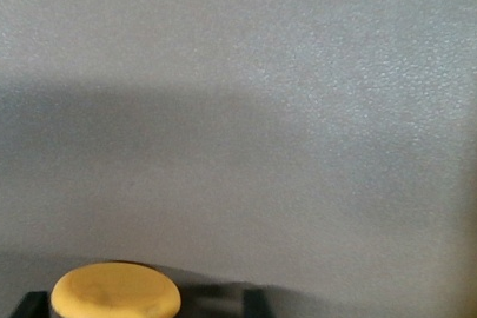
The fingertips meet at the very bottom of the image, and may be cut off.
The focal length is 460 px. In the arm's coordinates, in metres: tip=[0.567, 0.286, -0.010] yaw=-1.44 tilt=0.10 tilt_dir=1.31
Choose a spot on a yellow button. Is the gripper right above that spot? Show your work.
Yellow button: pixel (117, 303)
Going straight down, the gripper lands at: (145, 309)
Error right in the image ≈ -0.003 m
Error up in the image ≈ 0.018 m
Image right, in the arm's axes = (cos(yaw), sin(yaw)) = (cos(-1.44), sin(-1.44)) = (0.130, -0.991)
Image up, in the arm's axes = (-sin(yaw), cos(yaw)) = (0.991, 0.130)
Move = error right × image right + error up × image up = -0.003 × (0.130, -0.991) + 0.018 × (0.991, 0.130) = (0.017, 0.005) m
New position = tip + move = (0.567, 0.286) + (0.017, 0.005) = (0.584, 0.291) m
Distance to move = √(0.017² + 0.005²) = 0.018 m
Lined up (within 0.02 m)? 0.018 < 0.02, so yes
